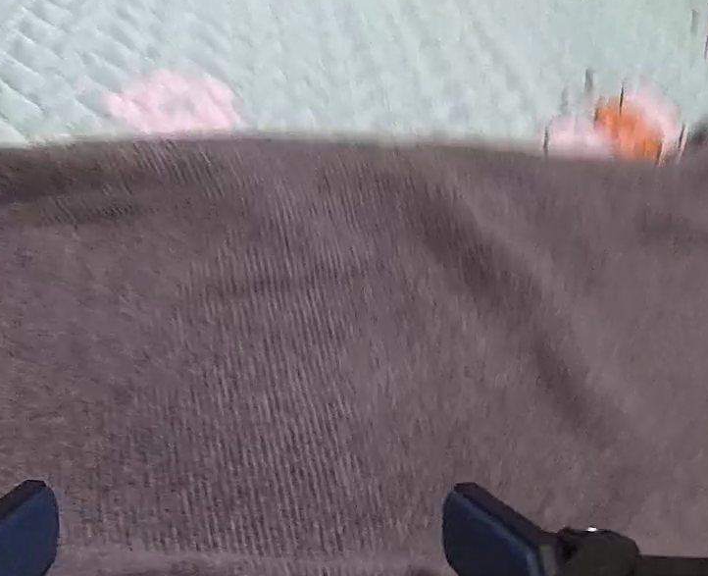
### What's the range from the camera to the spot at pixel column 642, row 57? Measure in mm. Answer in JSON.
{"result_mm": 458}

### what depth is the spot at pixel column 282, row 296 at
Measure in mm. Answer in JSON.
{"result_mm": 202}

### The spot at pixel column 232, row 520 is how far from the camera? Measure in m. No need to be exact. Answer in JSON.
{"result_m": 0.16}

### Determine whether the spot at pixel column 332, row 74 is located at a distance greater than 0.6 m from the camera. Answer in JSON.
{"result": false}

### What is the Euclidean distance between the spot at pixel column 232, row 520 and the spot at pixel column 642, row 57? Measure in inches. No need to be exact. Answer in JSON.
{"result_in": 17}

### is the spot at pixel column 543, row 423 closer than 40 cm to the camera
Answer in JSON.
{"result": true}

